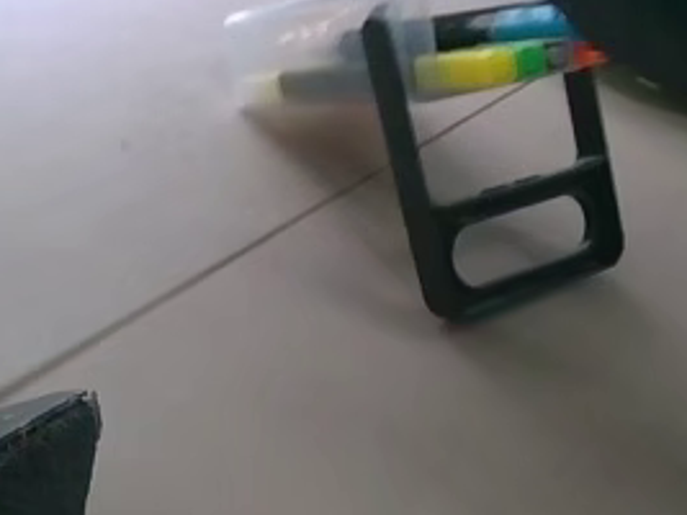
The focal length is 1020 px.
**Which lies at the greater depth: the surface at (263, 137) or the surface at (415, 21)?**
The surface at (263, 137).

**Distance from camera to the surface at (513, 209): does it exceed 20 centimetres? (Y/N)**
Y.

**How far off is the surface at (294, 52) from whoever took this picture? No need to be exact. Say it as you would aloud.**
Thirty-four centimetres.

**If I'm looking through this camera, how far away is the surface at (526, 29)? No need to be exact. Say it as you would aloud.**
Twenty-eight centimetres.

**The surface at (415, 21) to the surface at (513, 209), how far? No need to be exact. Say it as you would aloud.**
Six centimetres.

**How far away does the surface at (639, 464) sit from the point where this was shot? No need to be exact. Say it as you would aloud.**
Twenty-seven centimetres.

**Let me know the depth of the surface at (1, 27). No need to be exact. Say it as you would aloud.**
Forty centimetres.

